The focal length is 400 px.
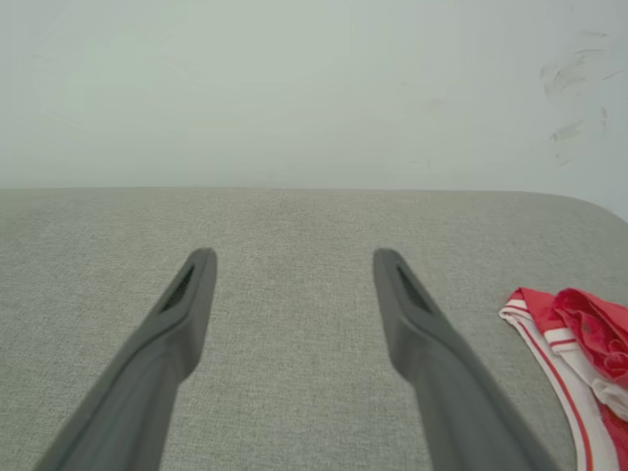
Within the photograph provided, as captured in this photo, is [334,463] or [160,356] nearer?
[160,356]

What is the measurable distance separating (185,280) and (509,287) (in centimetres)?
32.2

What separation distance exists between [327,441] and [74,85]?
70.0cm

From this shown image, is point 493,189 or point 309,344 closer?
point 309,344

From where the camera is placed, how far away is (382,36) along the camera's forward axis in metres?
0.587

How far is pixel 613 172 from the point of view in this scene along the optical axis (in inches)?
26.48

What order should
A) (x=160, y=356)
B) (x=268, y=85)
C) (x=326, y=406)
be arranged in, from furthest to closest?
(x=268, y=85), (x=326, y=406), (x=160, y=356)

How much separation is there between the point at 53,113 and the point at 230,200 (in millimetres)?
445

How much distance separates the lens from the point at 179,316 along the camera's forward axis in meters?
0.078

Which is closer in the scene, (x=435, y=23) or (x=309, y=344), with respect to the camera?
(x=309, y=344)

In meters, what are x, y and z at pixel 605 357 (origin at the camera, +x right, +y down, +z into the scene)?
(0.174, 0.073, 0.240)

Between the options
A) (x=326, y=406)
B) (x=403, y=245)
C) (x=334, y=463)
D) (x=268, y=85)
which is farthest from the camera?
(x=268, y=85)

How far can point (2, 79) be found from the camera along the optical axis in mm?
643

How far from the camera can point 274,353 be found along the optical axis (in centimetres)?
27.8

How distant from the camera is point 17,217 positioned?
45.5 centimetres

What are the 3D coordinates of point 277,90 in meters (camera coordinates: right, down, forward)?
(-0.060, -0.235, 0.633)

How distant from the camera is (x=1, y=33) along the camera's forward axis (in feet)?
1.984

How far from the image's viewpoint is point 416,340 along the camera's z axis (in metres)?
0.083

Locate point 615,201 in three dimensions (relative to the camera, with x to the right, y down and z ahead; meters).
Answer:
(0.521, -0.059, 0.699)

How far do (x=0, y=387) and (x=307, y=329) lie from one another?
8.62 inches

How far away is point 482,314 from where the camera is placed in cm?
31.5

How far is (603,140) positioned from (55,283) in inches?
31.03

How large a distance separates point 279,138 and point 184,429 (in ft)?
1.731
